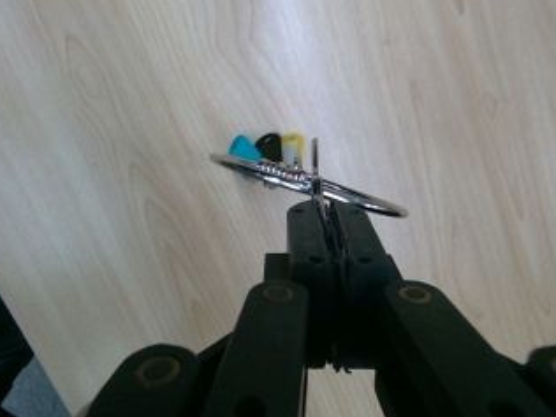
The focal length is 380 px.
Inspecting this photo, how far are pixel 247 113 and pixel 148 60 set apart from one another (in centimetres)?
7.8

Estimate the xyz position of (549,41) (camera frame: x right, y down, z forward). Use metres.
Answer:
(0.216, -0.133, 0.294)

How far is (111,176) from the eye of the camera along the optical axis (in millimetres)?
285

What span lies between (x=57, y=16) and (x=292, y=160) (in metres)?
0.190

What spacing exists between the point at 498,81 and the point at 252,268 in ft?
0.808

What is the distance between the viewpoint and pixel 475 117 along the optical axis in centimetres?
30.1

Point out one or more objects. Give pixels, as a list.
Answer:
- key ring [305,183]

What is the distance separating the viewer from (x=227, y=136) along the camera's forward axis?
288 mm

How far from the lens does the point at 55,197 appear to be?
0.284 meters

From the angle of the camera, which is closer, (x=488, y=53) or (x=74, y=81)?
(x=74, y=81)

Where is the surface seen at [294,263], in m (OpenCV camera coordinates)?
(0.004, 0.012, 0.081)

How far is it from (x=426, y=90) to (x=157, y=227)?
0.233 m

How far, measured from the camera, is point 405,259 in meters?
0.320

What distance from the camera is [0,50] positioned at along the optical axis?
0.264 metres

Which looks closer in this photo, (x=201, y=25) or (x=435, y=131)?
(x=201, y=25)

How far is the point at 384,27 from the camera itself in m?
0.282

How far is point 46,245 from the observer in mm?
289

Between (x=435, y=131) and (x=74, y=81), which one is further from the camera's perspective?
(x=435, y=131)
